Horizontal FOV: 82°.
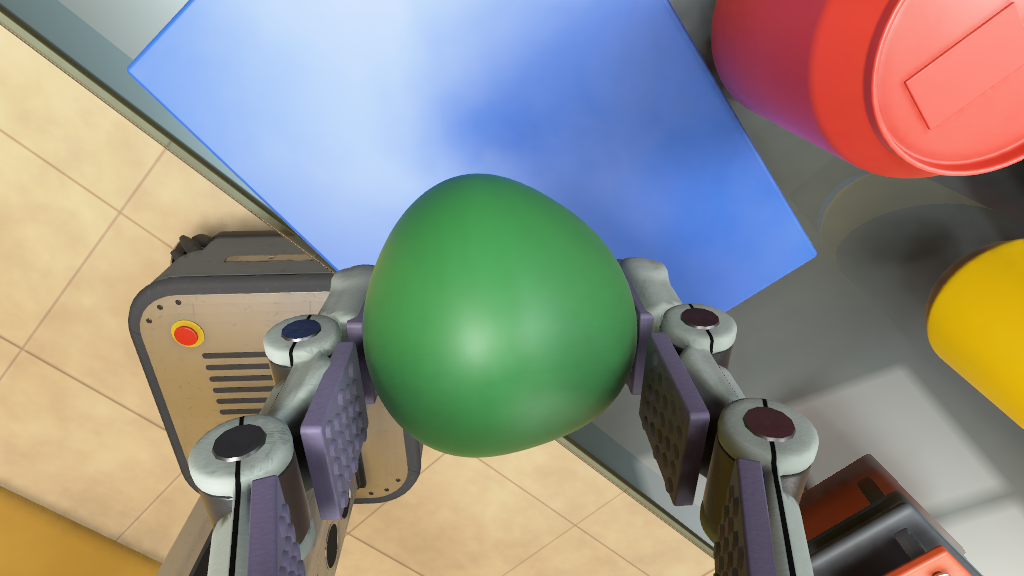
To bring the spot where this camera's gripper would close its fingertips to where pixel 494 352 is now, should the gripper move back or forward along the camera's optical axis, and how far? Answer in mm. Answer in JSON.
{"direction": "back", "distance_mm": 44}

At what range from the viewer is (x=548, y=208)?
0.114m

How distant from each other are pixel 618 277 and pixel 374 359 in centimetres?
5.0

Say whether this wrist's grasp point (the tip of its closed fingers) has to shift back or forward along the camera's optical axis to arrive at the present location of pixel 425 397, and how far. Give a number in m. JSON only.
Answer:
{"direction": "back", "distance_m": 0.038}

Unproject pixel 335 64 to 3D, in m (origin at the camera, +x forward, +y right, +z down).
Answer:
(0.203, -0.061, -0.077)

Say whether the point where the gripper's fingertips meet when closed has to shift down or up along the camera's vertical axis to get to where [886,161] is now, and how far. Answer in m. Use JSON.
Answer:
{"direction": "up", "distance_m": 0.041}

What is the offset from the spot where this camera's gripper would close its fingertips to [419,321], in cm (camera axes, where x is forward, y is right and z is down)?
(-4.1, -1.3, -0.5)

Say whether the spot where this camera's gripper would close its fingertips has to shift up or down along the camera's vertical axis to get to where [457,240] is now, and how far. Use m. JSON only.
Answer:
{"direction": "up", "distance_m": 0.019}

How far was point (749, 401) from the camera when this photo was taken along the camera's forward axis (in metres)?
0.099

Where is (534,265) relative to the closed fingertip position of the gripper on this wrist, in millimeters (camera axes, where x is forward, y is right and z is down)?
(-39, 6, -15)

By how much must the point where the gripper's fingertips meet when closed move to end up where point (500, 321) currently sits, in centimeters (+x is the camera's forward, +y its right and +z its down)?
(-4.4, 0.0, -0.5)

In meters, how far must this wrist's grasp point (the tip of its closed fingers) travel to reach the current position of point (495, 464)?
1.288

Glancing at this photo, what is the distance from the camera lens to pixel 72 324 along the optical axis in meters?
1.153

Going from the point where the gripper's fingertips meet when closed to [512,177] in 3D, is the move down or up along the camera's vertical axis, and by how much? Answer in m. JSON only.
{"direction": "up", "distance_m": 0.053}

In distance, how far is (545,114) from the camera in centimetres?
21.3

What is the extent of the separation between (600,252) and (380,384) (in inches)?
1.96

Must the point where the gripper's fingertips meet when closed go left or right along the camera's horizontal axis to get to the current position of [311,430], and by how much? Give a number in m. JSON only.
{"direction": "left", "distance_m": 0.030}

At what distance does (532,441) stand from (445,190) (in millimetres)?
50

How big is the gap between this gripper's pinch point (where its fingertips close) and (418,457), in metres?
0.942

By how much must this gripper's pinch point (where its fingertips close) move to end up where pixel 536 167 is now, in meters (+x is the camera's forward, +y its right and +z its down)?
(0.083, 0.012, -0.056)
